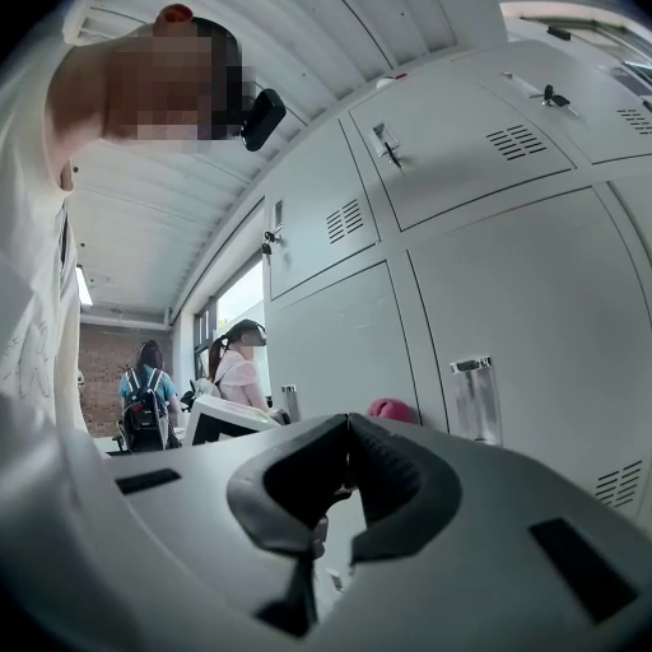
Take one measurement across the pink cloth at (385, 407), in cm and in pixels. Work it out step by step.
Real span ≈ 4.5 cm
Edges: (370, 405), (413, 413)
Span in pixels = √((413 - 370)² + (413 - 405)²) = 44 px
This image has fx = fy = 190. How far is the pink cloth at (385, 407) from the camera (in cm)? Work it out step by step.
Depth = focal length × real span / span in pixels = 190 × 4.5 / 44 = 19.4 cm
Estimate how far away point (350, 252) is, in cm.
28.7
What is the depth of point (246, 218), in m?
1.521
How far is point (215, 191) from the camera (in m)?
1.338
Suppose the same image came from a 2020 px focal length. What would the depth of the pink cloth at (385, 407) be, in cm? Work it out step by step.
Depth = focal length × real span / span in pixels = 2020 × 4.5 / 44 = 206.6 cm
